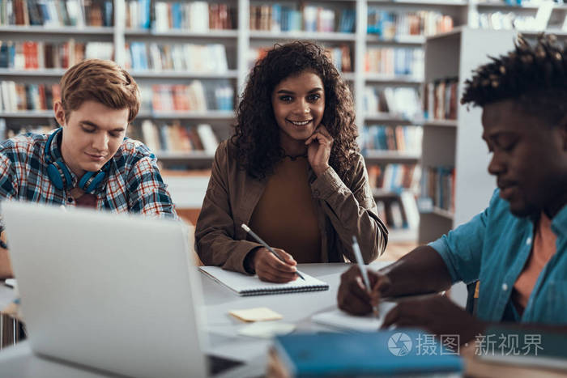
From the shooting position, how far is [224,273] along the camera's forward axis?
4.89ft

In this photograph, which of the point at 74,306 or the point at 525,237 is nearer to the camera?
the point at 74,306

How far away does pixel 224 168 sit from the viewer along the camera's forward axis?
1.84 m

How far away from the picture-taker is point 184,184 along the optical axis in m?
3.78

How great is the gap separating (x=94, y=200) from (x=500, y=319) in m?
1.10

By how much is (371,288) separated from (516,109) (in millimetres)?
445

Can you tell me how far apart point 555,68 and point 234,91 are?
421cm

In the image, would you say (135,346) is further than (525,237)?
No

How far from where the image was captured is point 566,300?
103 cm

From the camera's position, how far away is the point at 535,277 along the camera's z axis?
115cm

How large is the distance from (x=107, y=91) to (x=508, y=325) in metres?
1.11

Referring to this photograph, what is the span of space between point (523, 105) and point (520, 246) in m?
0.34

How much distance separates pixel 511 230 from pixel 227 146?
3.19 ft

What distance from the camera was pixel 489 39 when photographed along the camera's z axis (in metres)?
3.41

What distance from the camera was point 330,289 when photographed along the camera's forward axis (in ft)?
4.46

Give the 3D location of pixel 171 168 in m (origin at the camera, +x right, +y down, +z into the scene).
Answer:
(-0.97, -0.18, 5.06)

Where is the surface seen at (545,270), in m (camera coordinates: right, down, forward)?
(0.49, 0.15, 1.08)

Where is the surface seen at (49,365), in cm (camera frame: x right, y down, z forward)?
(-37, 28, 93)

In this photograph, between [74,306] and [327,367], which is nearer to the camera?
[327,367]

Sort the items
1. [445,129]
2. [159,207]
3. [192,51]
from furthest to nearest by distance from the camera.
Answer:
[192,51]
[445,129]
[159,207]

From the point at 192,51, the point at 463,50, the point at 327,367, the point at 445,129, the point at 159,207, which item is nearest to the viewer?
the point at 327,367

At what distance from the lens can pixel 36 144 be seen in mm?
1636

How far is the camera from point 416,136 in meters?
5.34
